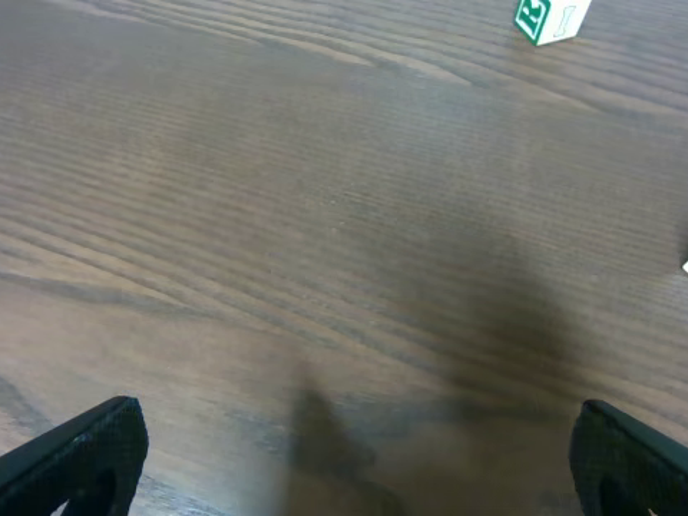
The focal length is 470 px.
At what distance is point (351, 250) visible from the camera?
0.724 feet

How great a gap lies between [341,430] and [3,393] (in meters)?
0.138

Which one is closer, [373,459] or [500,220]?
[373,459]

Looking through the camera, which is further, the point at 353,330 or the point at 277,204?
the point at 277,204

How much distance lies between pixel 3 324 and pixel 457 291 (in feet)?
0.657

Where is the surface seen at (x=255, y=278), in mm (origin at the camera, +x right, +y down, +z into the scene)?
(-40, 9, 214)

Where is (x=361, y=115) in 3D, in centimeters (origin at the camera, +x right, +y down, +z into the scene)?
(1.0, -8.2, 26.7)

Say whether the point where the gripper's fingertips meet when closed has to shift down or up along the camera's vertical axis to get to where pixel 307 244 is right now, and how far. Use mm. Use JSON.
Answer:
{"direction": "up", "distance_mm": 40}

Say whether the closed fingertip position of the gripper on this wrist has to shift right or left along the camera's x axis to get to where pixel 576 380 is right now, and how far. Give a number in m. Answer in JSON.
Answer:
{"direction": "right", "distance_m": 0.094}

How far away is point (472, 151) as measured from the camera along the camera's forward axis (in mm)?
252

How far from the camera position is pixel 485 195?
0.775 ft

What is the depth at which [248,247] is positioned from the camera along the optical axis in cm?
22.3

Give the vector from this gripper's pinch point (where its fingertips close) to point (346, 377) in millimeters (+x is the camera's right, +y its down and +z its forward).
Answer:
(0, 15, 94)

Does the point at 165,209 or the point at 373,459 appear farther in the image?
the point at 165,209

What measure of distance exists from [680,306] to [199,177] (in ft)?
0.782

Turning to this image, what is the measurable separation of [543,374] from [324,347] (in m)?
0.091

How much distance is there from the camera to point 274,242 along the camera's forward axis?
223 millimetres

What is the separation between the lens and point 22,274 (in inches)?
8.54

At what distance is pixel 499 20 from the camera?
31.2 cm

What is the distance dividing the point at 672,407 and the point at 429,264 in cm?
11.3

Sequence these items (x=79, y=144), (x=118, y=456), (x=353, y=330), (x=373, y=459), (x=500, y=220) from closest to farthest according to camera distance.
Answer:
(x=118, y=456)
(x=373, y=459)
(x=353, y=330)
(x=500, y=220)
(x=79, y=144)

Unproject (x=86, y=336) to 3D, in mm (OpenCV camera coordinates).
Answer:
(-110, 34, 201)

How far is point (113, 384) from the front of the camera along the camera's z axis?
0.623ft

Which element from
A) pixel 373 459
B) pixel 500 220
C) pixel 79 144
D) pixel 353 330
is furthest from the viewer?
pixel 79 144

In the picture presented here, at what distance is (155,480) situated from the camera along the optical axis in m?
0.171

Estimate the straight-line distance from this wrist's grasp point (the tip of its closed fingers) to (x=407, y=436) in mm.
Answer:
92

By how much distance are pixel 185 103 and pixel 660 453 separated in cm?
27.6
